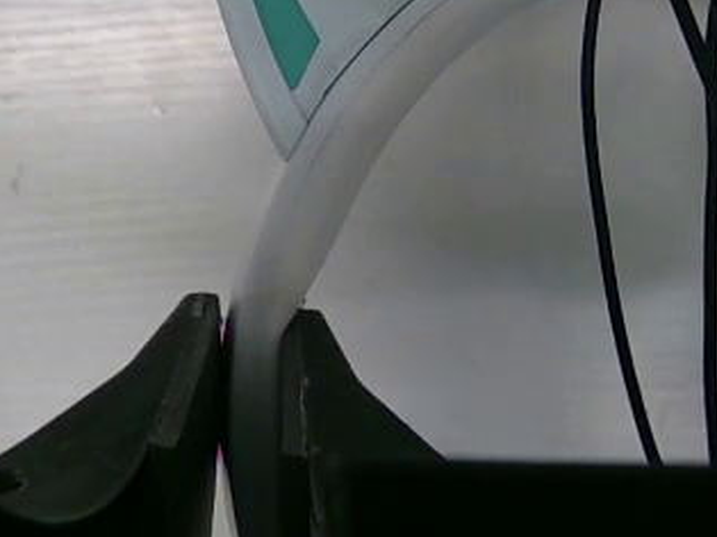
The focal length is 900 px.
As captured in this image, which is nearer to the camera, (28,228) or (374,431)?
(374,431)

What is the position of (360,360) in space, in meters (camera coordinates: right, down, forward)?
(0.000, 0.029, 0.288)

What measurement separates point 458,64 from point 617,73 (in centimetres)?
4.7

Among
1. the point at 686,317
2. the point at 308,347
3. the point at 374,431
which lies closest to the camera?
the point at 374,431

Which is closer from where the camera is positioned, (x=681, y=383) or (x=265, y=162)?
(x=265, y=162)

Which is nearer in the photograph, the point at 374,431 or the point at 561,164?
the point at 374,431

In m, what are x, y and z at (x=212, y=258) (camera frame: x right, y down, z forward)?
(-0.045, -0.003, 0.276)

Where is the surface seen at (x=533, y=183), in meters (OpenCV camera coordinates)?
(0.053, -0.026, 0.276)

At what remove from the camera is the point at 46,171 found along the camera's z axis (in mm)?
265

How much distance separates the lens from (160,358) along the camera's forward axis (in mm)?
115

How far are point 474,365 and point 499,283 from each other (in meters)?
0.028

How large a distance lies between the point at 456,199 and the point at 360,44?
0.139m

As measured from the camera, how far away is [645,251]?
0.284 m

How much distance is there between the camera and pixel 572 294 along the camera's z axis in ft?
0.938

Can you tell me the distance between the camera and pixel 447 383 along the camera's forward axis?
29.1 centimetres

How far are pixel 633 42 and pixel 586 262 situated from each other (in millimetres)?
68

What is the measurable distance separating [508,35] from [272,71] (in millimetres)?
144

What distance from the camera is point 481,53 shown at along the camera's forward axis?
0.866 feet

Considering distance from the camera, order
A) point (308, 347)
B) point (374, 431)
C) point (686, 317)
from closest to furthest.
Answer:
1. point (374, 431)
2. point (308, 347)
3. point (686, 317)

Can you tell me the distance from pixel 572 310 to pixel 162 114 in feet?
0.461

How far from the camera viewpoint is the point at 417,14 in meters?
0.138

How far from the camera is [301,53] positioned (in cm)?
13.8

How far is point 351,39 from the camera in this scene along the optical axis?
0.140 meters
